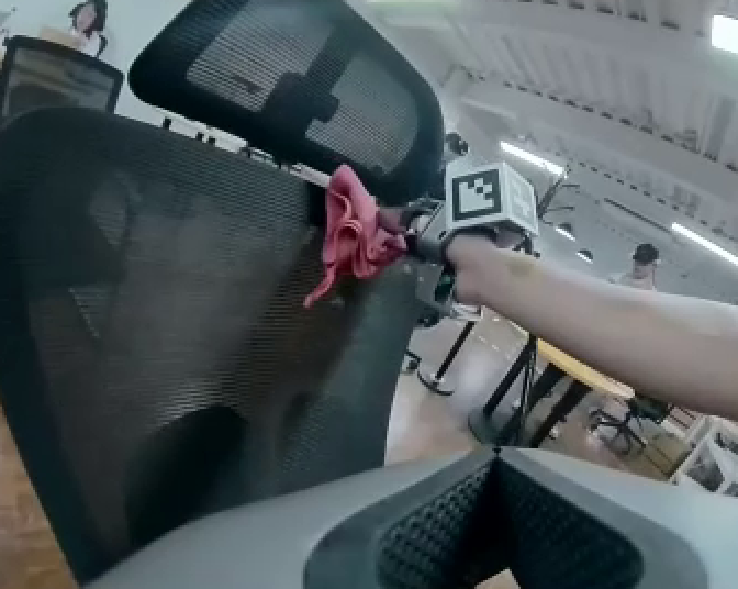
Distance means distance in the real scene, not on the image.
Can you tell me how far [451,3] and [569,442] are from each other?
4.200 m

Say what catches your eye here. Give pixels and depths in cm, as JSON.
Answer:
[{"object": "marker cube", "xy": [479, 201], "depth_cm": 30.1}]

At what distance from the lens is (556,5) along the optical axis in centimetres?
176.1

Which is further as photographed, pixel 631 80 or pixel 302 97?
pixel 631 80

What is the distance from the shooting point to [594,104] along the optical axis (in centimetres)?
257.2

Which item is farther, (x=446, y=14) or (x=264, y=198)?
(x=446, y=14)

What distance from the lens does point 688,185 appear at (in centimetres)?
201.7

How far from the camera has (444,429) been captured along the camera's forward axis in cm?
183.7

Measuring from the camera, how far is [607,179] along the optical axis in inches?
138.51

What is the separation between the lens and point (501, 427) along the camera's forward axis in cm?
198.2

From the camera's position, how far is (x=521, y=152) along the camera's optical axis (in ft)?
12.894

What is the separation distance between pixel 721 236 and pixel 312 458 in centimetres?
472.7

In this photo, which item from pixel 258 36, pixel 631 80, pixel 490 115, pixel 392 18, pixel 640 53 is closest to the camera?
pixel 258 36

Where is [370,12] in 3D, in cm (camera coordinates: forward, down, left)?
(311.2, -308.0, 21.8)

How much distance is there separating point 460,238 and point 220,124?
248 millimetres

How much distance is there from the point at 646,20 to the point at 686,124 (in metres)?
1.103

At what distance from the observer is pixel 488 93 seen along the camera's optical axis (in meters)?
3.715

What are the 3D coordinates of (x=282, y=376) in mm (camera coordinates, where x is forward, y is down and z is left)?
(380, 90, 98)
